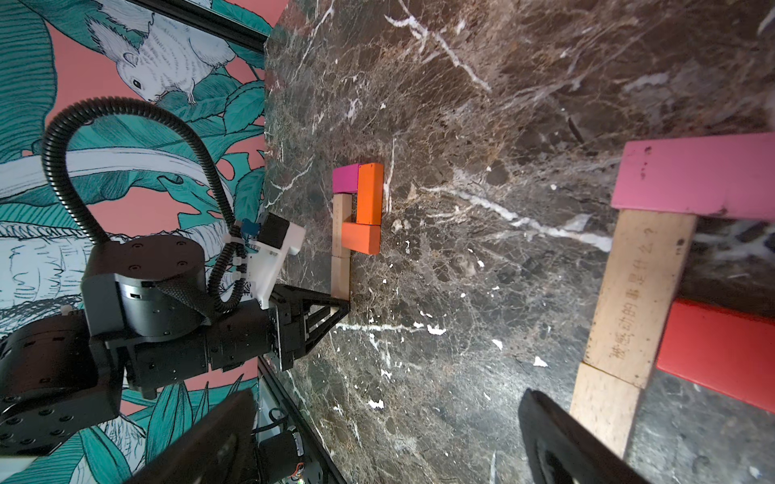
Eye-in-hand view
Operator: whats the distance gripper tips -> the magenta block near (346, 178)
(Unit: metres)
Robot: 0.271 metres
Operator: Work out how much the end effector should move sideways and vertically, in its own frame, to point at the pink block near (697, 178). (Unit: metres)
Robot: right: 0.126 metres and up: 0.063 metres
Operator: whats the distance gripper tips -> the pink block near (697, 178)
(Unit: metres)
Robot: 0.149 metres
